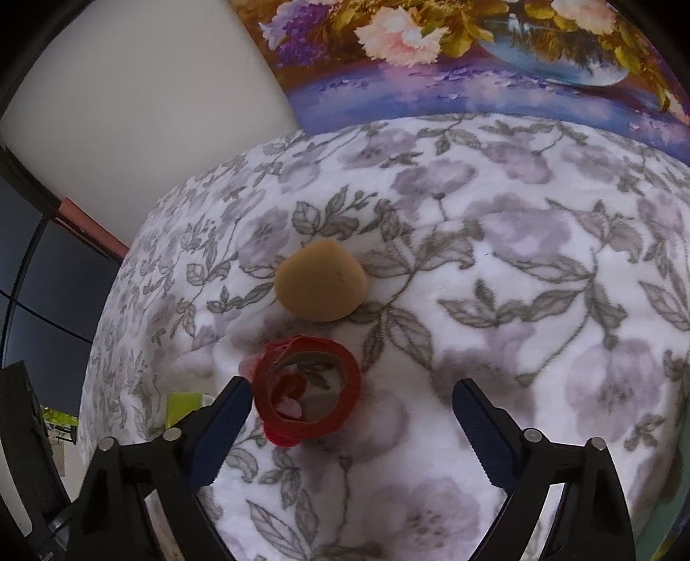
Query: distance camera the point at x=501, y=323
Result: 12.4 cm from the camera.
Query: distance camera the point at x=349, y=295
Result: 14.5 cm from the camera.
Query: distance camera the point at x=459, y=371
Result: 12.4 cm from the camera.
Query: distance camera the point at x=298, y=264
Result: 13.4 cm from the camera.
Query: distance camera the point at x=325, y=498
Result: 12.1 cm from the camera.
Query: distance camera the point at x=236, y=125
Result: 34.1 cm from the camera.
